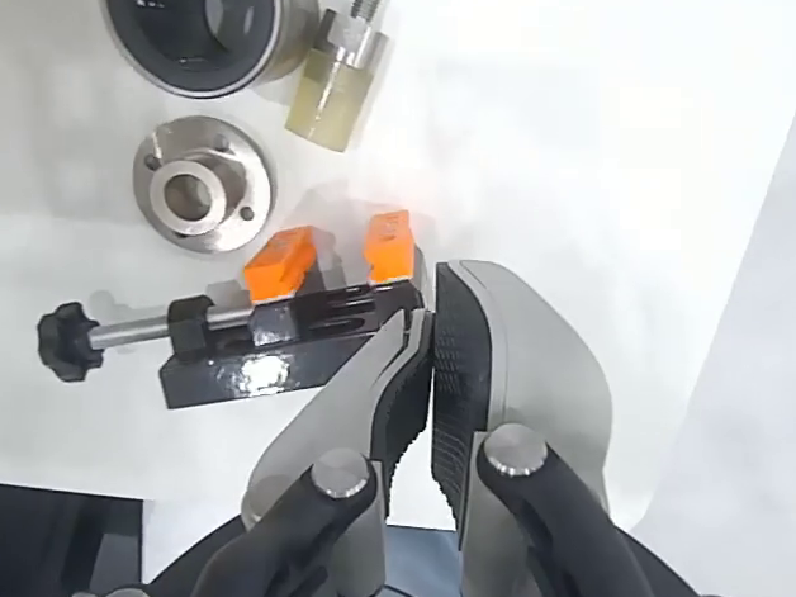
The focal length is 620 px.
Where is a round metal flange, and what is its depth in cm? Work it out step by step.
Location: (203, 184)
Edges: (203, 117), (203, 254)
Apparent span = 254 - 117 = 137 px
Real span ≈ 5.8 cm
Distance = focal length · real span / apparent span = 620 · 5.8 / 137 = 26.2 cm
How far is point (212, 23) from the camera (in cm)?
21.8
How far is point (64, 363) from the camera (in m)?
0.257
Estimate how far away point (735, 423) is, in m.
0.996
